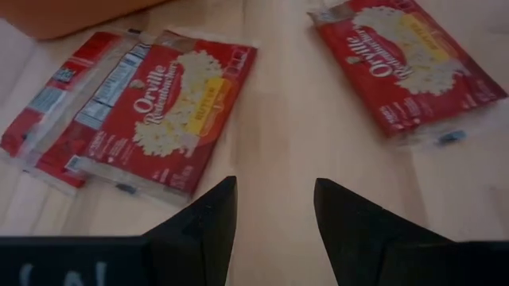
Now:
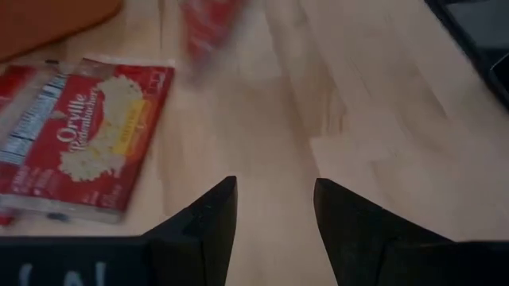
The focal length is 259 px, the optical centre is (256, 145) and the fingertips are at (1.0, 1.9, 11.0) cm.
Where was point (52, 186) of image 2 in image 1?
[125, 156]
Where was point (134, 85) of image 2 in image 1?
[214, 62]
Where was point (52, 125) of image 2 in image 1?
[130, 93]
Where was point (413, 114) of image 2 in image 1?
out of view
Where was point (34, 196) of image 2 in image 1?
[107, 164]
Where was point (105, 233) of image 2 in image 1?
[168, 213]
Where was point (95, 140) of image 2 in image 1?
[170, 114]
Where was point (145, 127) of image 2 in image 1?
[221, 108]
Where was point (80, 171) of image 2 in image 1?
[153, 145]
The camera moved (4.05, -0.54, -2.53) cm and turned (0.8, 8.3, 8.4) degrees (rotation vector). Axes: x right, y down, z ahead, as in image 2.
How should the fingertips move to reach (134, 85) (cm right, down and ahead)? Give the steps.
In image 1: (214, 62)
Lens distortion: small
Corrected for the turn = (214, 62) rotated by (-0.8, -8.3, -8.4) degrees = (163, 73)
Parallax in x = 163 - 134 = 29 px
Pixels from centre = 163 - 256 = -93 px
Depth = (focal length * move right - pixels from centre * move ahead) / parallax = (259 * 4.05 - (-93) * (-2.53)) / 29 = (1048.95 - 235.29) / 29 = 813.66 / 29 = 28.1 cm
Right of the camera = (x - centre x) * depth / focal length = (134 - 256) * 28.1 / 259 = -13.2 cm
Down from the camera = (y - centre y) * depth / focal length = (85 - 145) * 28.1 / 259 = -6.5 cm
From the fingertips = (right, down, depth) - fingertips = (-13.2, -6.5, 28.1) - (1.0, 1.9, 11.0) = (-14.2, -8.4, 17.1) cm
Between the fingers? no
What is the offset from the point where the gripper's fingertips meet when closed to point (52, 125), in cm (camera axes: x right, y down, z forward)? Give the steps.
In image 1: (130, 93)
Lens distortion: small, but the shift is too small to rely on once the turn is undone
Depth by eye ≈ 25.0 cm
Right of the camera ≈ -20.0 cm
Down from the camera ≈ -2.0 cm
From the fingertips = (right, down, depth) - fingertips = (-20.0, -2.0, 25.0) - (1.0, 1.9, 11.0) = (-21.0, -3.9, 14.0) cm
Between the fingers? no
